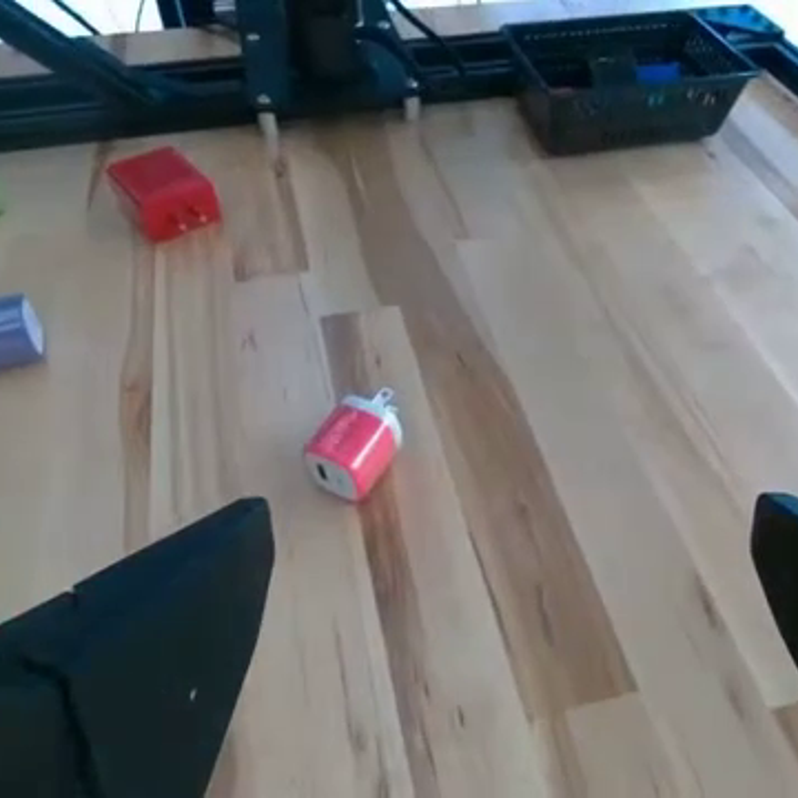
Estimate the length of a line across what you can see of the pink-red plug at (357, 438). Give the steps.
Actual size ≈ 3.3 cm
Opposite edges: (329, 417), (391, 464)
Size in the image = √((391 − 329)² + (464 − 417)²) = 78 px
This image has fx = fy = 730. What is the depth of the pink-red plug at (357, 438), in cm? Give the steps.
Depth = focal length × actual size ÷ size in the image = 730 × 3.3 ÷ 78 = 30.9 cm
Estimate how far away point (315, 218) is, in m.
0.454
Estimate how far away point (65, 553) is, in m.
0.297
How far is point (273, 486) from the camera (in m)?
0.321
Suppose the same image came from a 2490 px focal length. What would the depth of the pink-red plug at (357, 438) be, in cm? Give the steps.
Depth = focal length × actual size ÷ size in the image = 2490 × 3.3 ÷ 78 = 105.3 cm
